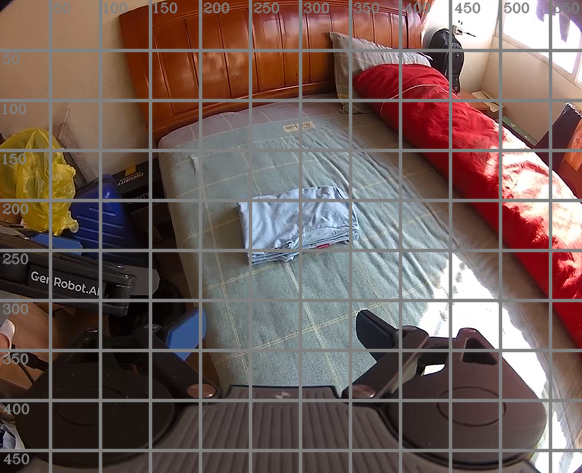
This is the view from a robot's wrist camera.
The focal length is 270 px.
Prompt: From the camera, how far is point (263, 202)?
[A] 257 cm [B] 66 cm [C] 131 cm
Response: [B]

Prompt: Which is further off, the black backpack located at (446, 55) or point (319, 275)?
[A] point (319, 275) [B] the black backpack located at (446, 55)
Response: [B]

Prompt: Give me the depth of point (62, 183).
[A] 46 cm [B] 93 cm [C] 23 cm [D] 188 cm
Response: [A]

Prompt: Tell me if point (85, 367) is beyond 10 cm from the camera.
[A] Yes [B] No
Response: [B]

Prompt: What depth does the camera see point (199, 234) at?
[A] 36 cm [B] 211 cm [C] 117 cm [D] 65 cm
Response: [D]

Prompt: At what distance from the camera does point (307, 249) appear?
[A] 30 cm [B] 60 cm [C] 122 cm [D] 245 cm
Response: [B]

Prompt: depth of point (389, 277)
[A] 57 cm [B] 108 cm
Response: [A]

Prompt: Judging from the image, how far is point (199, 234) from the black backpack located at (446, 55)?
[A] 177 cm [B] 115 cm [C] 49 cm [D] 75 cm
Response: [A]

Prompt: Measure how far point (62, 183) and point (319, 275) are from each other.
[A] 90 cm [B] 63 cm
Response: [B]

